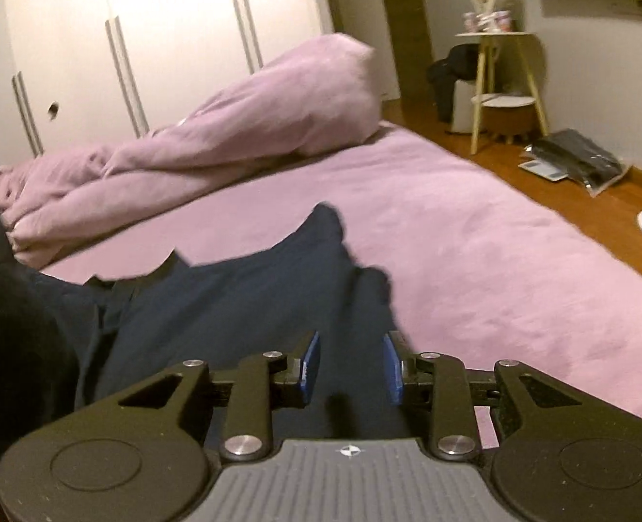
Any idea how far the bed at (x=491, y=265) is from the small wooden stand at (x=512, y=101)? Tell me briefly.

~187.1 centimeters

How far back from the lens is the floor at (x=596, y=214)? Tell me briefly.

115.9 centimeters from the camera.

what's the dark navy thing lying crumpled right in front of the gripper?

it's a piece of clothing, like a dark top.

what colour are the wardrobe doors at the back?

white

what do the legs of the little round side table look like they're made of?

light wood

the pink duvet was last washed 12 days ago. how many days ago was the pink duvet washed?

it was last washed 12 days ago.

